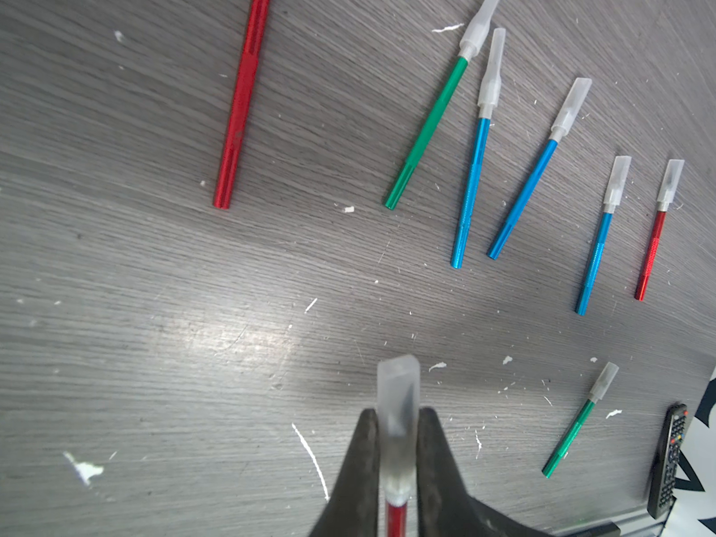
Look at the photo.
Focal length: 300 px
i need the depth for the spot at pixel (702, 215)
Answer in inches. 12.5 inches
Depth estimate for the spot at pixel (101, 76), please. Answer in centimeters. 13.0 centimeters
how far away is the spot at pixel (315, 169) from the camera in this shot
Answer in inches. 6.5 inches
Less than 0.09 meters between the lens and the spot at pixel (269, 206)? No
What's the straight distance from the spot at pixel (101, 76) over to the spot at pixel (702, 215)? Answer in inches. 21.9 inches
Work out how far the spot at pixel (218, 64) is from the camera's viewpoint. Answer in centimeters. 14.0 centimeters
